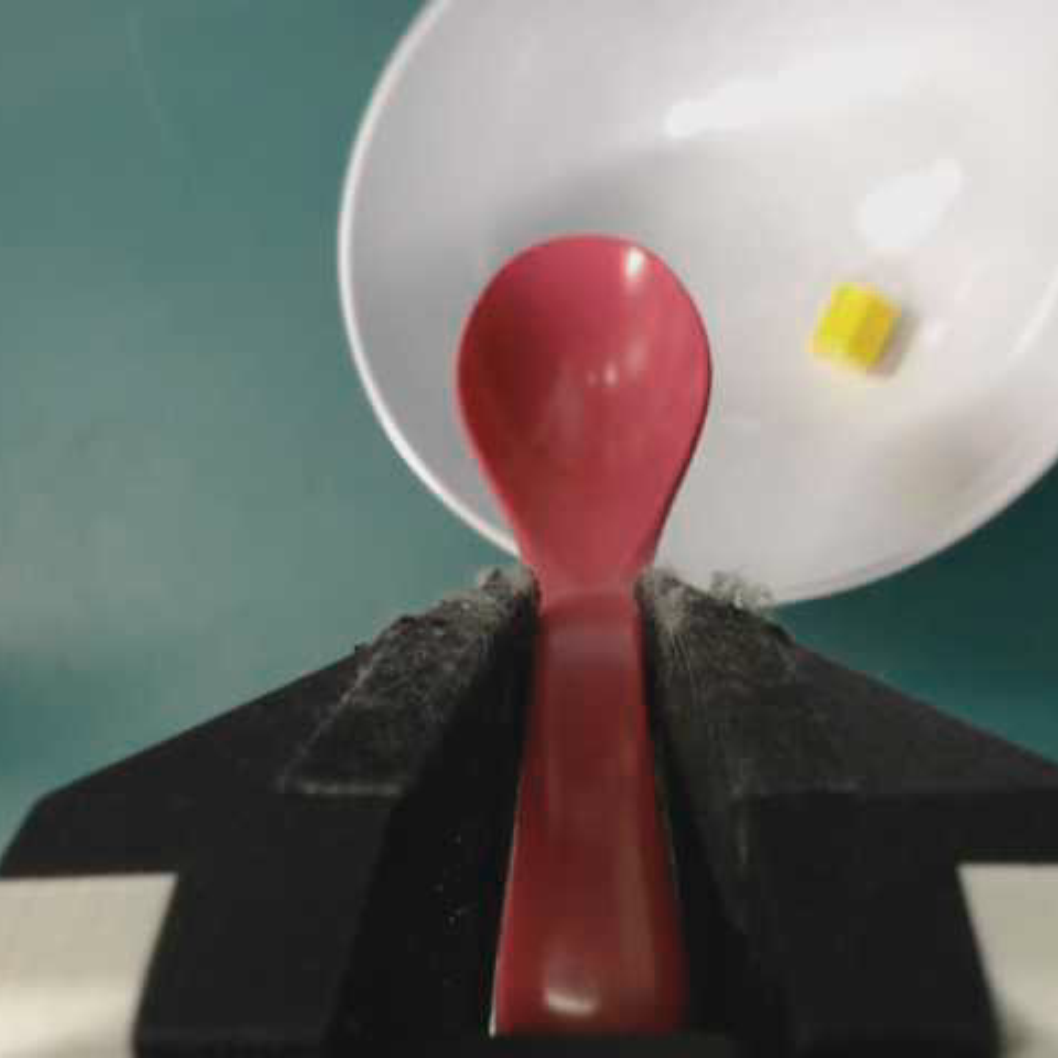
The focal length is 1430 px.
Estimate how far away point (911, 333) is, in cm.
30.4
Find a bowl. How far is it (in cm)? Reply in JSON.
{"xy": [955, 155], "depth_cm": 30.2}
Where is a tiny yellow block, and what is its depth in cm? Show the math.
Pixel: (856, 320)
Edge pixels: (841, 360), (872, 289)
Span in the image = sqrt((872 - 841)^2 + (360 - 289)^2) = 77 px
Physical span: about 1.6 cm
Depth = focal length * physical span / span in the image = 1430 * 1.6 / 77 = 29.7 cm
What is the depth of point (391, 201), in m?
0.288
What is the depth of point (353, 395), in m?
0.356
